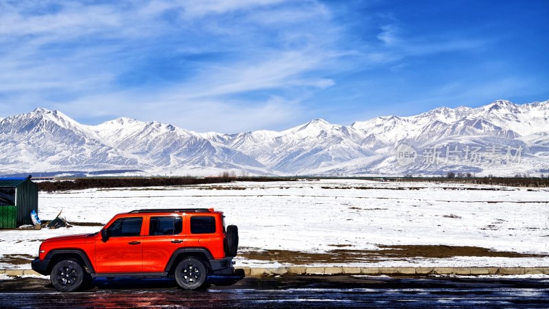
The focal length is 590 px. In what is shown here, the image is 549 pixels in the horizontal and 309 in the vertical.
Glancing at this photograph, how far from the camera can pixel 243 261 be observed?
794 inches

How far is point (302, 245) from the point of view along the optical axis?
987 inches

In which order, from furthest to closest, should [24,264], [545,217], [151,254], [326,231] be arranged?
[545,217], [326,231], [24,264], [151,254]

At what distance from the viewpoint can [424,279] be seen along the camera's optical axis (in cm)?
1750

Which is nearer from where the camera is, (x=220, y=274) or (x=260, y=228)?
(x=220, y=274)

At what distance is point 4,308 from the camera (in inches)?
508

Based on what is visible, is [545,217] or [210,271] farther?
[545,217]

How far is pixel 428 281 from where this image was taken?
17062 mm

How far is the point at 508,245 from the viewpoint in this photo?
85.9ft

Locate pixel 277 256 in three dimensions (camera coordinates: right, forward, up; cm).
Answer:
(11, 2178, -378)

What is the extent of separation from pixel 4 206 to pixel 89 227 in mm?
4515

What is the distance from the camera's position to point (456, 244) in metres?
26.5

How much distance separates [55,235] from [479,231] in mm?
22289

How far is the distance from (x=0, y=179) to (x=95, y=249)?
18344 mm

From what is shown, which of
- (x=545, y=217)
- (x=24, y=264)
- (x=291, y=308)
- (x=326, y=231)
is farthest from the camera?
(x=545, y=217)

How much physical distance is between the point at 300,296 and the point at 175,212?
398 centimetres

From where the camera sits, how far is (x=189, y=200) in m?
59.9

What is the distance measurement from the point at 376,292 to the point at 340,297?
122 centimetres

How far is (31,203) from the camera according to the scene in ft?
109

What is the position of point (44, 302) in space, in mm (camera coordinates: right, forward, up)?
(-5390, 13734, -3462)

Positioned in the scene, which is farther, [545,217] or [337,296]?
[545,217]

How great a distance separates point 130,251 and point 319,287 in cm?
511

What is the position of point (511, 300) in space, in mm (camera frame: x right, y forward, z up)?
(5586, 13820, -3435)
